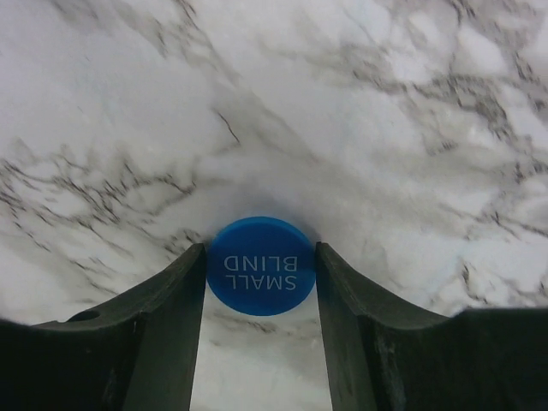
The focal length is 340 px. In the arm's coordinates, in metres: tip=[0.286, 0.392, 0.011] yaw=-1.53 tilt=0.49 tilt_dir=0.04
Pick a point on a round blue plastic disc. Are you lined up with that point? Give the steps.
Round blue plastic disc: at (261, 274)
Spot straight below the gripper: (262, 251)
Offset right in the image ~ 0.000 m
Offset up in the image ~ -0.008 m
Image right, in the arm's axes = (cos(yaw), sin(yaw)) = (cos(-1.53), sin(-1.53)) = (0.041, -0.999)
Image up, in the arm's axes = (-sin(yaw), cos(yaw)) = (0.999, 0.041)
Move = offset right * image right + offset up * image up = 0.000 * (0.041, -0.999) + (-0.008) * (0.999, 0.041) = (-0.008, 0.000) m
New position = tip + move = (0.286, 0.392) + (-0.008, 0.000) = (0.278, 0.392) m
Distance to move = sqrt((-0.008)**2 + 0.000**2) = 0.008 m
Lined up (within 0.02 m)? 0.008 < 0.02, so yes
